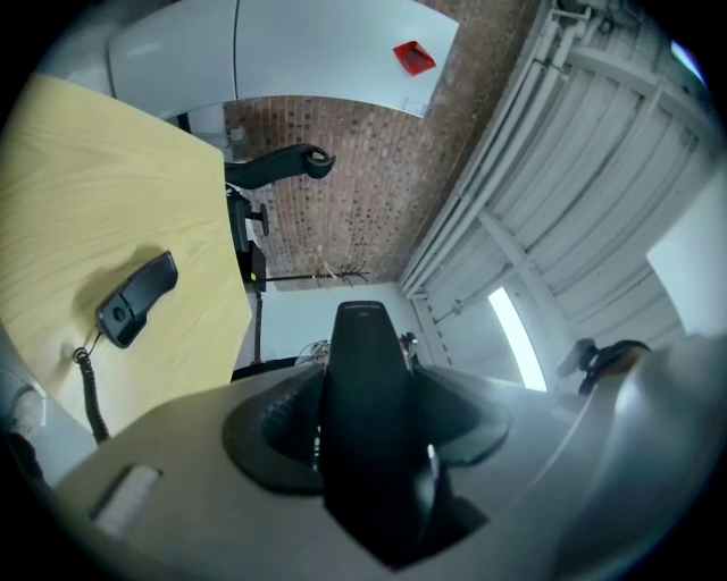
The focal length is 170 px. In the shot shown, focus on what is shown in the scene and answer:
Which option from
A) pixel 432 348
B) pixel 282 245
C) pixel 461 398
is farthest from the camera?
pixel 432 348

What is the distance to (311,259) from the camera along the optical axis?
7.206ft

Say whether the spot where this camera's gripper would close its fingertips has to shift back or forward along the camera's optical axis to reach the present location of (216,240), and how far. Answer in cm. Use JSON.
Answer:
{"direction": "forward", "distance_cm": 28.0}

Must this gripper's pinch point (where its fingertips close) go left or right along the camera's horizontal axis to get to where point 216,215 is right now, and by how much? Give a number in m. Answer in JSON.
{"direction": "left", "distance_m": 0.441}

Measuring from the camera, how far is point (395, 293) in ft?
10.362

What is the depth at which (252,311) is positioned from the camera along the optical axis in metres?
2.262

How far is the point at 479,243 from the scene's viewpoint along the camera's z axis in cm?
179.8

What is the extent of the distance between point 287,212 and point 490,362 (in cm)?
282.5

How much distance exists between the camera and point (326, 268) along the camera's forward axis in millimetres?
2390

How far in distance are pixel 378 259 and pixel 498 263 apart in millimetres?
1566

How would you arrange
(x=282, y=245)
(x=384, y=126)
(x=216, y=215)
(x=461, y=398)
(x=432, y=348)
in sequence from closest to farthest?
(x=461, y=398) → (x=216, y=215) → (x=384, y=126) → (x=282, y=245) → (x=432, y=348)

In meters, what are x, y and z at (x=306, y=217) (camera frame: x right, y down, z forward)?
(-0.614, -0.682, 1.631)

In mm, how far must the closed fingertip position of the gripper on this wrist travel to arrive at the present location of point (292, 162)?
1069

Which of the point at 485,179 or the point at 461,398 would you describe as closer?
the point at 461,398

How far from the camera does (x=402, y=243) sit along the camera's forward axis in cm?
232.4

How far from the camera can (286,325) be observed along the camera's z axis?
96.87 inches

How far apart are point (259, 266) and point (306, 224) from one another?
2.110ft

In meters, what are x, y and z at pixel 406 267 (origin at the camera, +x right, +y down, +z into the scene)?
(0.685, -0.293, 2.909)

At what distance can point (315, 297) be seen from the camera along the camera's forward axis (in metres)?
2.788

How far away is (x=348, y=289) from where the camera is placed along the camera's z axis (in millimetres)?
2986

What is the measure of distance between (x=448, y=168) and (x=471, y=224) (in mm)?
775

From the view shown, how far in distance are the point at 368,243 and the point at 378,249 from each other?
207 millimetres

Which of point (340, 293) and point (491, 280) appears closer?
point (491, 280)

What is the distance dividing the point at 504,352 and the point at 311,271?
8.763 ft

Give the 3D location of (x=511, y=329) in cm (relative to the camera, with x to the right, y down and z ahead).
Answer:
(123.8, 39.0, 118.2)

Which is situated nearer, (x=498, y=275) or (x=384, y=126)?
(x=384, y=126)

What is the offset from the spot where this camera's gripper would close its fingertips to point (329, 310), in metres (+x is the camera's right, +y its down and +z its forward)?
(-0.600, 0.375, 2.621)
